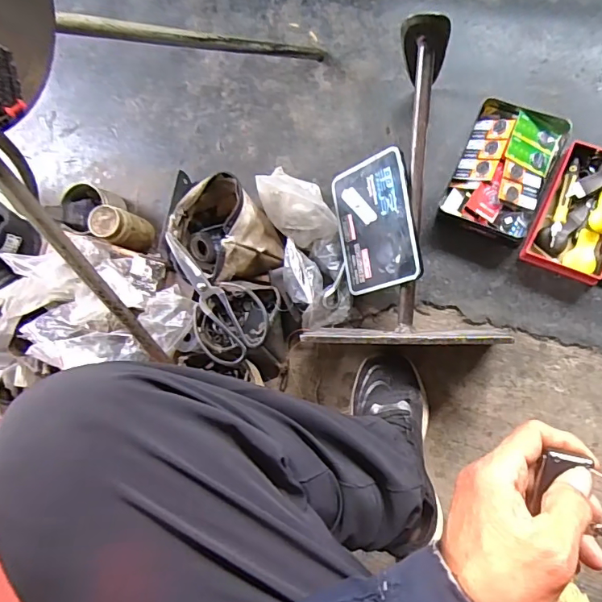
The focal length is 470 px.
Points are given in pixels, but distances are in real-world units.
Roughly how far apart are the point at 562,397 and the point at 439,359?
161 mm

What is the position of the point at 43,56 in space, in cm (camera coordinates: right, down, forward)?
(-18.2, -17.4, 36.5)

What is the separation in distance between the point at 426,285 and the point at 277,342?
0.704 feet

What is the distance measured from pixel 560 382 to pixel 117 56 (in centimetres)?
79.3

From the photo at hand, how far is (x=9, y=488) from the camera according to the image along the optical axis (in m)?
0.26

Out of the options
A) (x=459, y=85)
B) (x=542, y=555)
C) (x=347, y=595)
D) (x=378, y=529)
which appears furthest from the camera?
(x=459, y=85)

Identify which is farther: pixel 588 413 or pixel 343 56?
pixel 343 56

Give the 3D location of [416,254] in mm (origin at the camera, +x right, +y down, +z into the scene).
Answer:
(135, -54, 546)

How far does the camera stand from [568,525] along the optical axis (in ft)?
0.78

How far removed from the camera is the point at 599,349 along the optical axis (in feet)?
1.87

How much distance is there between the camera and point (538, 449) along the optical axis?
0.918 ft

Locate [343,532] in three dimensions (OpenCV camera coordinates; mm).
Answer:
(40, 211, 418)

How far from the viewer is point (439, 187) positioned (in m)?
0.62

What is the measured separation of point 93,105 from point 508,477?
30.42 inches

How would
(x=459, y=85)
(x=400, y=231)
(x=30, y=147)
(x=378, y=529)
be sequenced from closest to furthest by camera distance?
(x=378, y=529), (x=400, y=231), (x=459, y=85), (x=30, y=147)

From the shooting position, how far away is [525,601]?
0.23 metres

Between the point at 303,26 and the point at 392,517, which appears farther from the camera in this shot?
the point at 303,26

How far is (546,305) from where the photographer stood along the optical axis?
0.58 meters

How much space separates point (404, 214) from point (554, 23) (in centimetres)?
33.4

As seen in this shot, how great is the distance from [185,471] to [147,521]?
0.03m

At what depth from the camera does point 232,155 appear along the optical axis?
70.3 cm

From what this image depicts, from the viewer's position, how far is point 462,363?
0.60 metres
